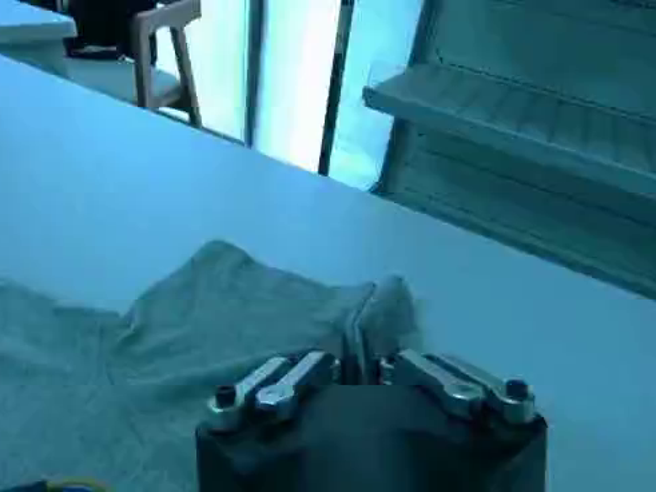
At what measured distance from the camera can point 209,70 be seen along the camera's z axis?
78.83 inches

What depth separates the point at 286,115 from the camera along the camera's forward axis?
6.387 feet

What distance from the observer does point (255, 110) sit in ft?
6.53

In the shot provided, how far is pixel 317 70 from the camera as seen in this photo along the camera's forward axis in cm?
184.9

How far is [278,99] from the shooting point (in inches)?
76.35

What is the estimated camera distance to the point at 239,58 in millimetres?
1943

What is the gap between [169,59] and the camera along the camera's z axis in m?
2.07
